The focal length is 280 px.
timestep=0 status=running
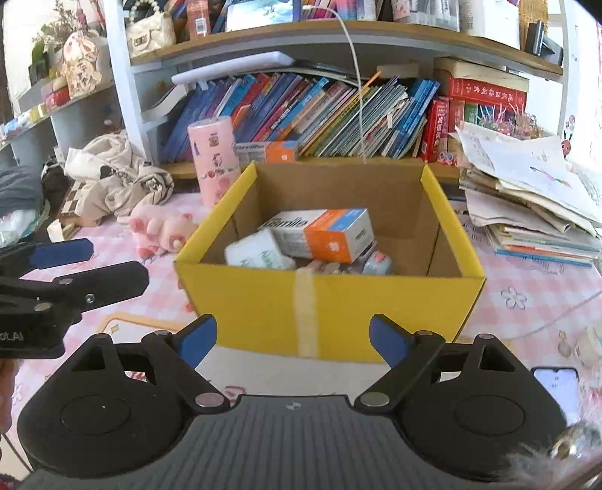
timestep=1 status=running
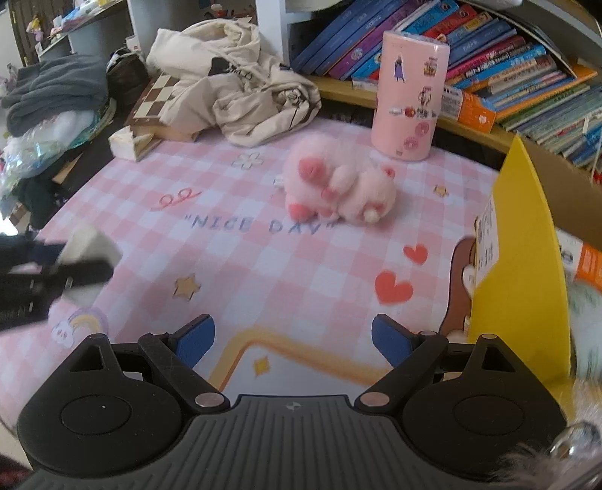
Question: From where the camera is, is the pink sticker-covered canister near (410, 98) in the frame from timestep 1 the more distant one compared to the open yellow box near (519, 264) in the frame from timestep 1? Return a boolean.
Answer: True

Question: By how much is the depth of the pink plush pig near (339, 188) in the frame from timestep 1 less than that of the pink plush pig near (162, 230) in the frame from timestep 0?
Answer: 6.4 inches.

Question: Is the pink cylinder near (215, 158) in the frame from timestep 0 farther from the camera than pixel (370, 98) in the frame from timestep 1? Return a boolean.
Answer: True

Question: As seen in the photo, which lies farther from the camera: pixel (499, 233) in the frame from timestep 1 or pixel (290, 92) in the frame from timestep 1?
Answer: Pixel (290, 92) in the frame from timestep 1.

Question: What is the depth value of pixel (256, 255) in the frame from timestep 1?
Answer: Around 10.0 inches.

